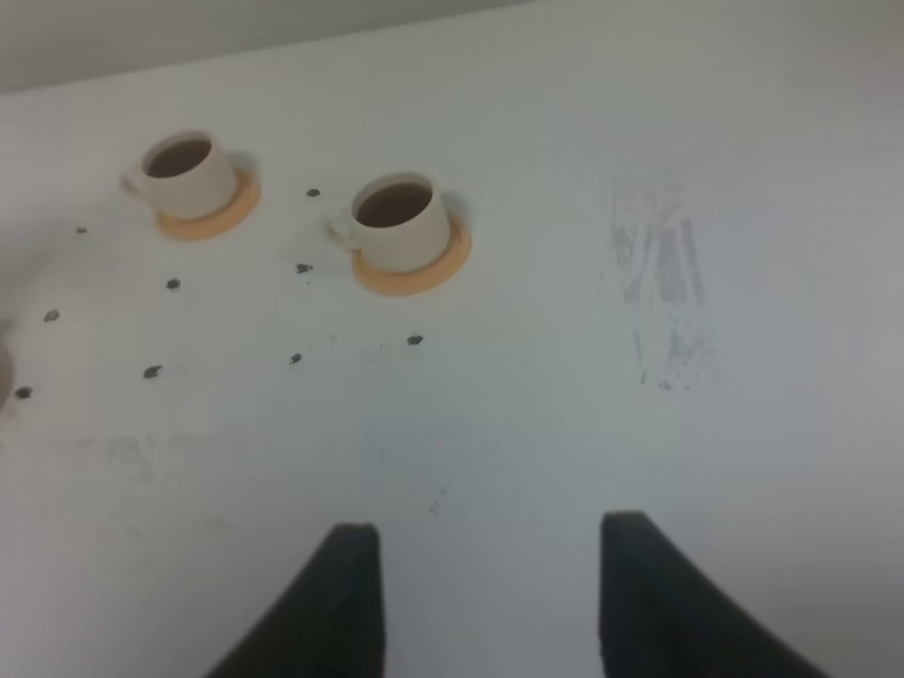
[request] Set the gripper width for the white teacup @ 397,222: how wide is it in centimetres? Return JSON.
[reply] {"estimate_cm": 5.8}
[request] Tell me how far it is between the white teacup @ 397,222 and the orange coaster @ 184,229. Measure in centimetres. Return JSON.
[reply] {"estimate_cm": 16.2}
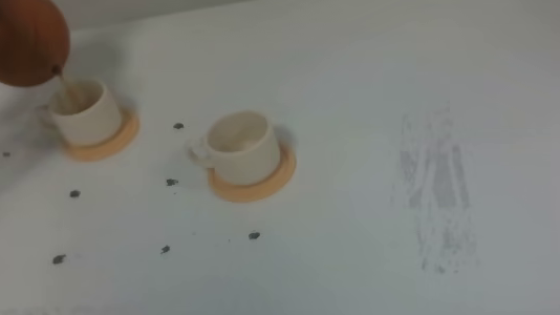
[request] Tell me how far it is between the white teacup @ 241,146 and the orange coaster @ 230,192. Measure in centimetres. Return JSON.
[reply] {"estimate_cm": 4.3}
